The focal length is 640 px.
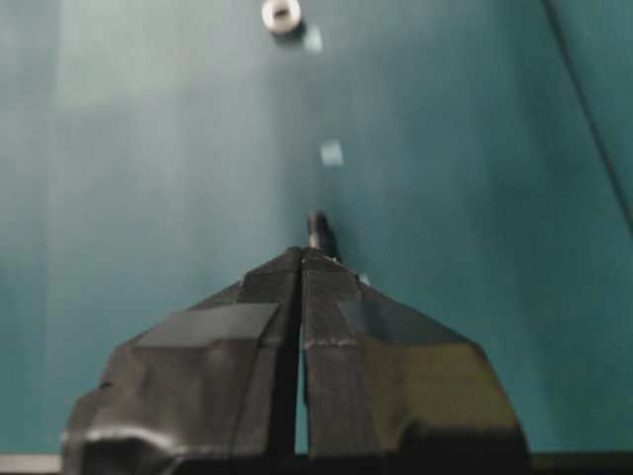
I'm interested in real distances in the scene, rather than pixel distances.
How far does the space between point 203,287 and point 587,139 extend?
0.234 m

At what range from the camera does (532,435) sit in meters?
0.311

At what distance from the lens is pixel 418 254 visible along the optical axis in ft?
1.160

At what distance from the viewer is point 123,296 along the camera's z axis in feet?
1.226

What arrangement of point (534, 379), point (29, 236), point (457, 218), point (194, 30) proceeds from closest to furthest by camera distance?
point (534, 379), point (457, 218), point (29, 236), point (194, 30)

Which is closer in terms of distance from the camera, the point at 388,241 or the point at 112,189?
the point at 388,241

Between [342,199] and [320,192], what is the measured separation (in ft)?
0.046

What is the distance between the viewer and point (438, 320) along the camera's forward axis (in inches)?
13.31

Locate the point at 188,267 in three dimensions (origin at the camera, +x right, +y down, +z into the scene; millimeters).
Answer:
(-72, 12, 374)

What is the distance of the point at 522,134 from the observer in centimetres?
37.1

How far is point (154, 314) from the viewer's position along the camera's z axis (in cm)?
36.6

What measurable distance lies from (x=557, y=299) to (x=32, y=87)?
0.370 m

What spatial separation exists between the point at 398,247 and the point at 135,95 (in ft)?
0.685

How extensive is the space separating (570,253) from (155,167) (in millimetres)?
250

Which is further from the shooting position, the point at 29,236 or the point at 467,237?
the point at 29,236

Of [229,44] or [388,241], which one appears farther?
[229,44]

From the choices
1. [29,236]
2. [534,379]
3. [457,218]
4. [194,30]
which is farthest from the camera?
[194,30]

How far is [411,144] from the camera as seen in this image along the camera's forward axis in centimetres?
38.1

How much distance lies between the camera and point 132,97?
0.430 metres

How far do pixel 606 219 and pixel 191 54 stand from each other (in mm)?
282

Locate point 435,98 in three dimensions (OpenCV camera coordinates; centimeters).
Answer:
(7.5, -9.0, 39.0)

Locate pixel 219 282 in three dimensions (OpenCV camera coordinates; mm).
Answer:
(-53, 20, 367)

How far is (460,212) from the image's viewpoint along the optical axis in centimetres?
35.9
